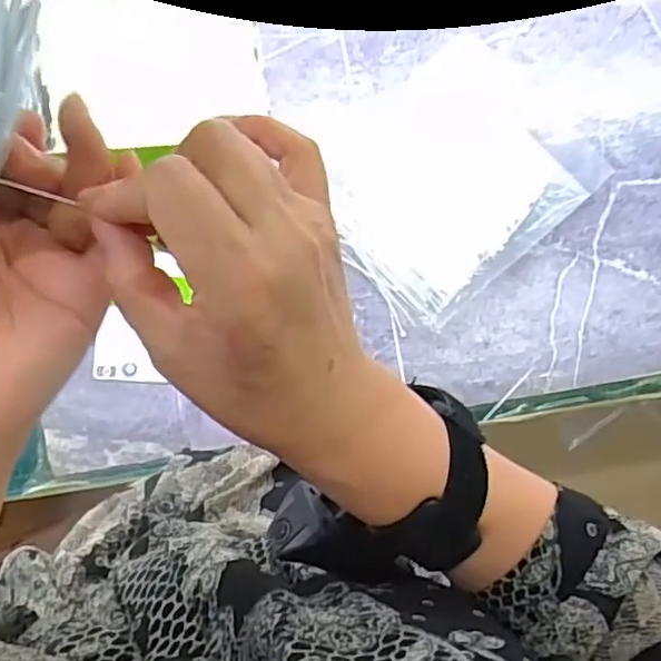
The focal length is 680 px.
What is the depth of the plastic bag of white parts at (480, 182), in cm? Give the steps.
Endpoints: (346, 260), (528, 103)
Actual span ≈ 23.6 cm
Span in pixels = √((528 - 346)² + (260 - 103)²) = 240 px
Distance = focal length · actual span / span in pixels = 680 · 23.6 / 240 = 66.9 cm
